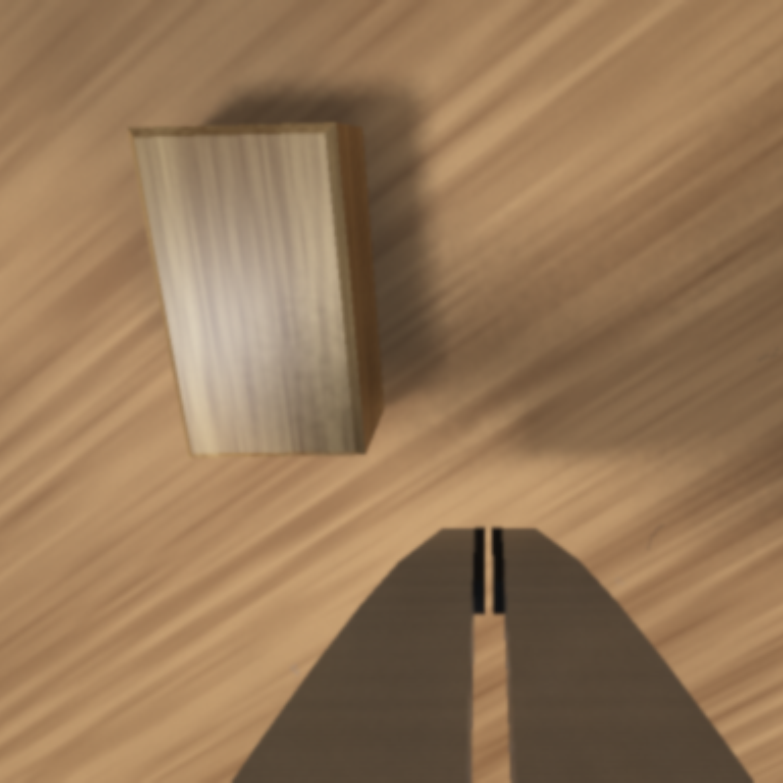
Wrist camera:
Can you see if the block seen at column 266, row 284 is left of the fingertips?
yes

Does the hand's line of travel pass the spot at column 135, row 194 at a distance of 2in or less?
no

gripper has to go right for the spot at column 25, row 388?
no

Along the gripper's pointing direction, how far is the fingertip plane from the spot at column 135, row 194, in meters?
Approximately 0.028m.

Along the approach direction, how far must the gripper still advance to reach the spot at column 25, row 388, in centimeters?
Around 2.8cm to go.

